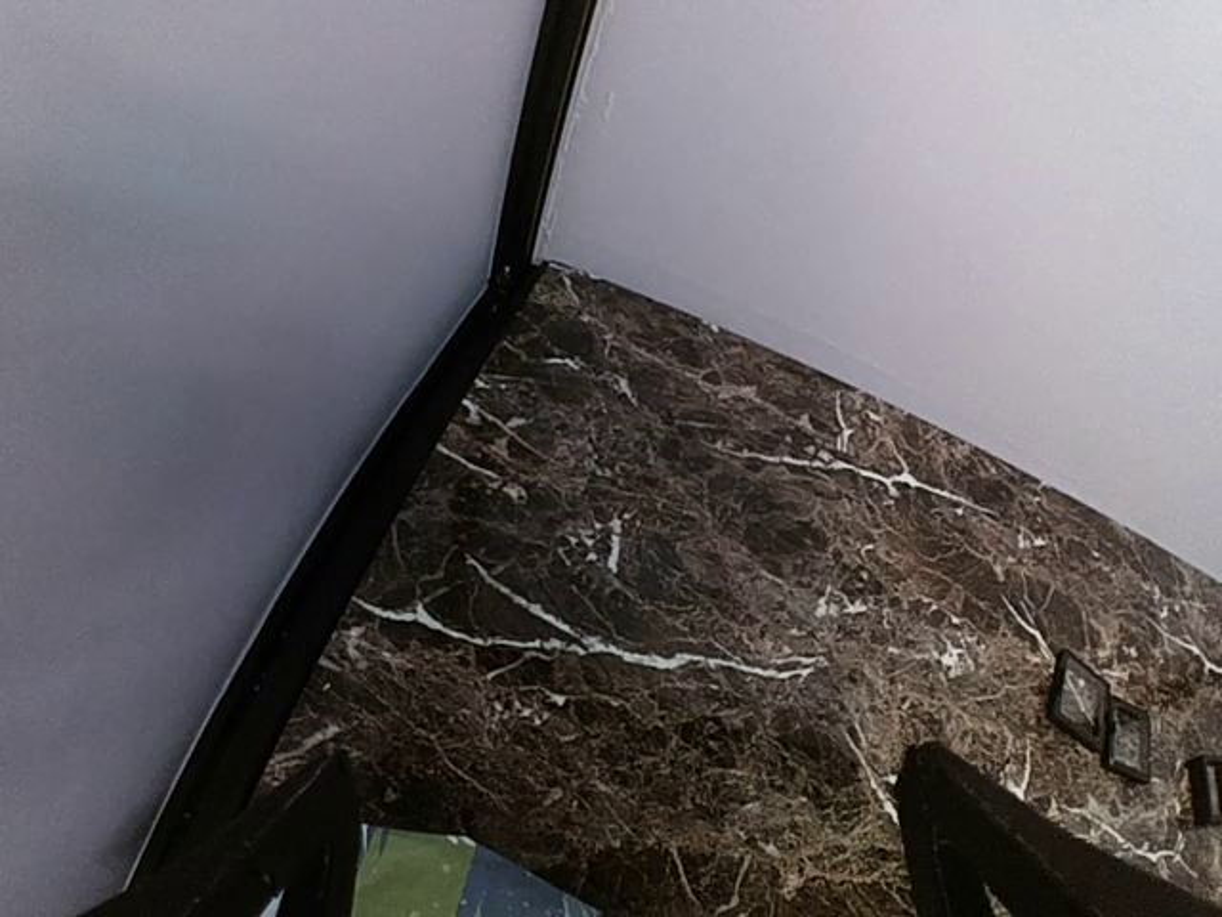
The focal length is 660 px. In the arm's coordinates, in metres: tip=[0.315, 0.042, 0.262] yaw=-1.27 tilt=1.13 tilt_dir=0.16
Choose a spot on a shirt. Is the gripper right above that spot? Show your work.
Shirt: at (449, 881)
Spot straight below the gripper: (485, 869)
Offset right in the picture ≈ -0.015 m
Offset up in the picture ≈ -0.007 m
Picture right, in the arm's axes = (cos(yaw), sin(yaw)) = (cos(-1.27), sin(-1.27)) = (0.296, -0.955)
Picture up, in the arm's axes = (-sin(yaw), cos(yaw)) = (0.955, 0.296)
Move = offset right × picture right + offset up × picture up = -0.015 × (0.296, -0.955) + (-0.007) × (0.955, 0.296) = (-0.011, 0.012) m
Target = tip + move = (0.315, 0.042) + (-0.011, 0.012) = (0.304, 0.054) m
Distance to move = √((-0.011)² + 0.012²) = 0.016 m
Lined up (within 0.02 m)? 0.016 < 0.02, so yes
